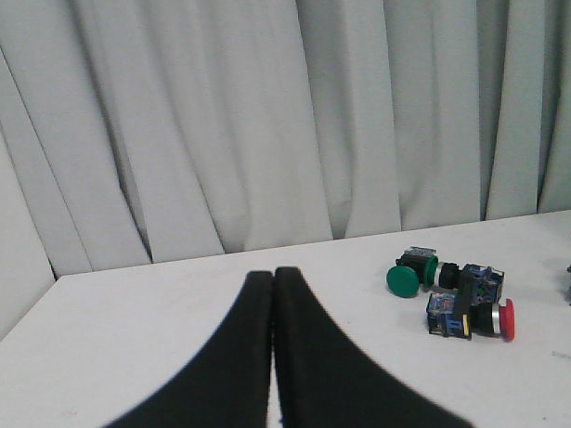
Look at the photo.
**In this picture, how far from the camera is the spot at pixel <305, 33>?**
about 586 mm

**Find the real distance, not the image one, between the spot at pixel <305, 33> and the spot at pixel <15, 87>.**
about 384 mm

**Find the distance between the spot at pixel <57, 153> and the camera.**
about 628 mm

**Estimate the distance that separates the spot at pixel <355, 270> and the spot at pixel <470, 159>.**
about 229 mm

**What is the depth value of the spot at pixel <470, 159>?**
about 647 mm

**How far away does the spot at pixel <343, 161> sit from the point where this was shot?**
about 653 mm

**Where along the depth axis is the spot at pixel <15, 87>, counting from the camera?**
about 588 mm

